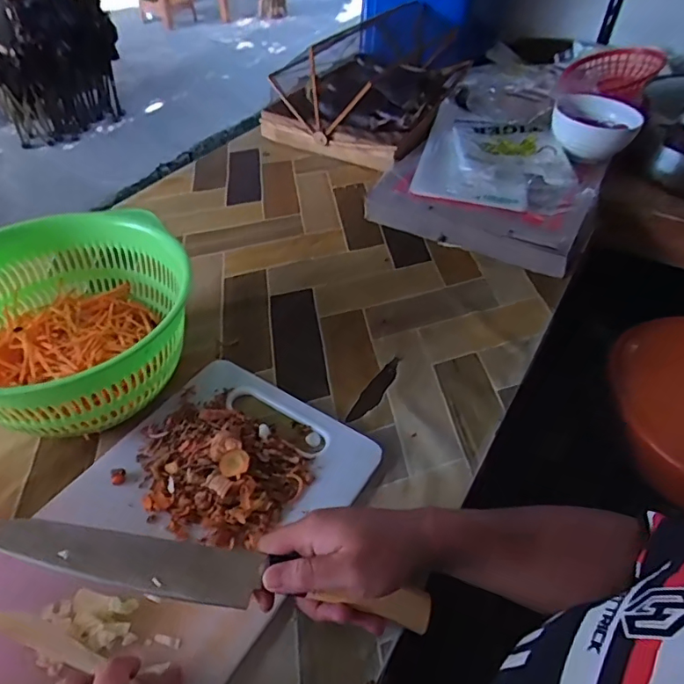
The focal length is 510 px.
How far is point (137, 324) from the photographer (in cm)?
50.6

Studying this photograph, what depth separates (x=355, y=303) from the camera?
2.031ft

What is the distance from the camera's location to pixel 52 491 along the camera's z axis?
0.429 m

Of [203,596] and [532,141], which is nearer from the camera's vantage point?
[203,596]

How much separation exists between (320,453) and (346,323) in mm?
195

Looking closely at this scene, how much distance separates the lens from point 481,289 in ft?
2.046

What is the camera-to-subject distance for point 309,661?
1.136 ft

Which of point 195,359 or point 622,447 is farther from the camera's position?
point 622,447

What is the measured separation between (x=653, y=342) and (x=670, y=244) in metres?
0.188

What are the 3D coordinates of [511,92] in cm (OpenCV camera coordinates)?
(27.5, -40.4, 83.5)

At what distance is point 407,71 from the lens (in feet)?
3.321

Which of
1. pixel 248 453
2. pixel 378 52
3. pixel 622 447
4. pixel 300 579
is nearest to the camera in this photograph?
pixel 300 579

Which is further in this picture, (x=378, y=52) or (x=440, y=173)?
(x=378, y=52)

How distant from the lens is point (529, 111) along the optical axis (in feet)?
2.678

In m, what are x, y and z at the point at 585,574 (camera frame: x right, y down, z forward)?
(0.173, 0.165, 0.366)

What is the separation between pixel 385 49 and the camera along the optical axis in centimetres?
100.3

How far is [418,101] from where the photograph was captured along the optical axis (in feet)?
2.900

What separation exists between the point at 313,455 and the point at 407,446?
86mm

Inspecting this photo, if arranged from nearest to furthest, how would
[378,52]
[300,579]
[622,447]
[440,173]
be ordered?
[300,579], [622,447], [440,173], [378,52]

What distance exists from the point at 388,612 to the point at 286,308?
1.139ft

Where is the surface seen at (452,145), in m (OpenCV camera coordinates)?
(0.171, -0.304, 0.796)

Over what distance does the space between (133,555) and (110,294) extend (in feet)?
0.969

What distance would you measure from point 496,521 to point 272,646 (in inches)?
7.12
